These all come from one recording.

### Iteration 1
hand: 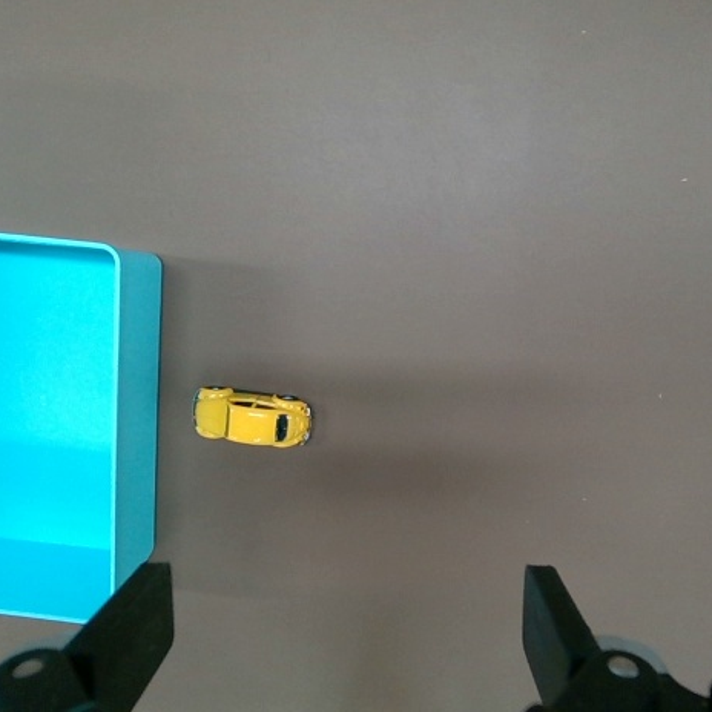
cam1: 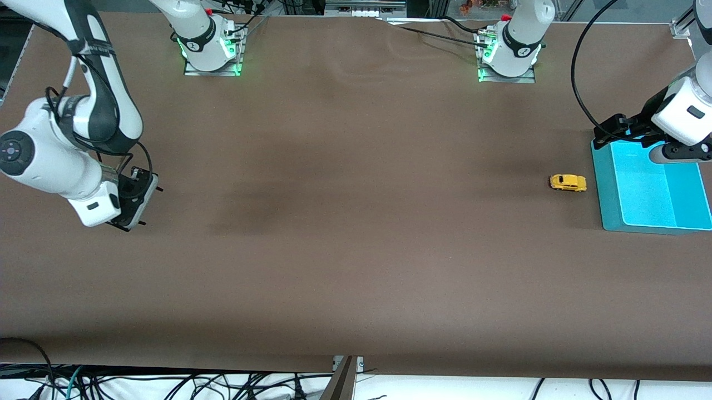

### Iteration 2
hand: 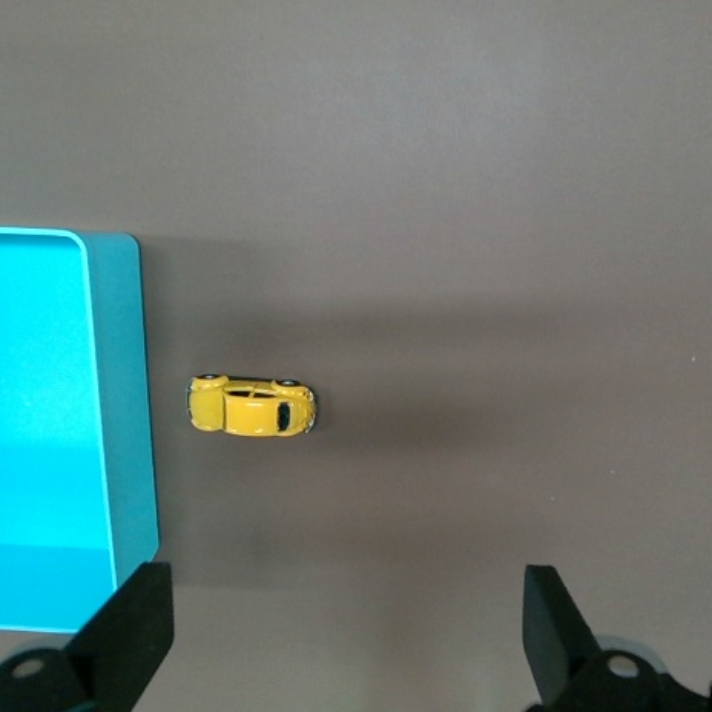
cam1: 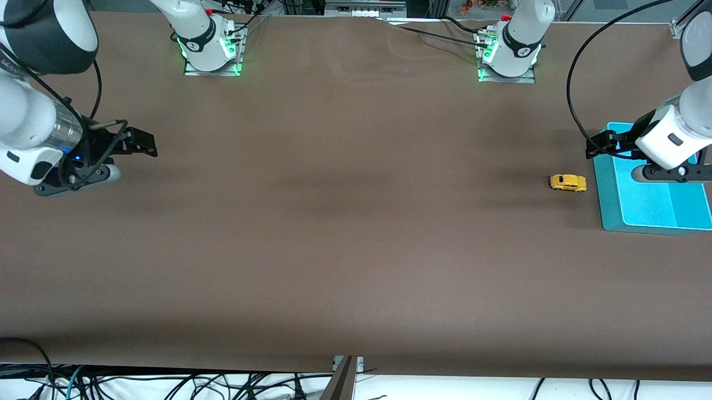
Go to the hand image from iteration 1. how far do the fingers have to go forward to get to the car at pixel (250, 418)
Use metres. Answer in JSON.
{"result_m": 0.370}

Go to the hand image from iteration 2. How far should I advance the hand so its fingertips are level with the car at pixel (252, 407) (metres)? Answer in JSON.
{"result_m": 0.328}

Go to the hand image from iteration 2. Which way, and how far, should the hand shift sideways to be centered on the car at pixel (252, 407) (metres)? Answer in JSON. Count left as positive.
{"left_m": 0.103}

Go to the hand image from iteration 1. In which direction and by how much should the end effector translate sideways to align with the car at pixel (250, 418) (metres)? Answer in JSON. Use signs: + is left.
{"left_m": 0.114}

